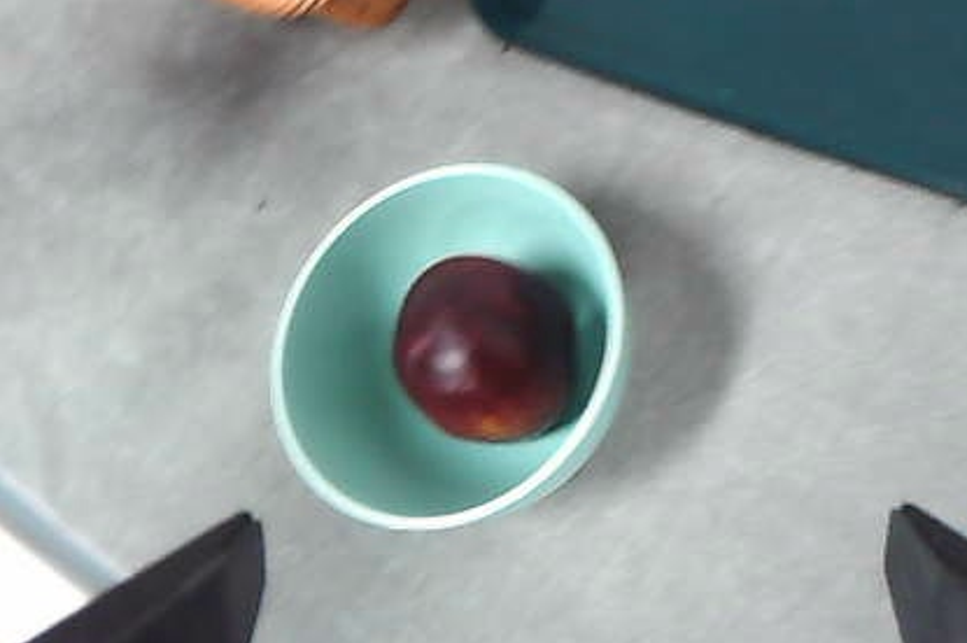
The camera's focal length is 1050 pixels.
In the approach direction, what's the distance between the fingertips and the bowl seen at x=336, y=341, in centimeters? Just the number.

23.4

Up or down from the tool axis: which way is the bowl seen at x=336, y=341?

down

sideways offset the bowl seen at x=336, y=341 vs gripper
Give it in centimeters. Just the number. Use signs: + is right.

-8.5

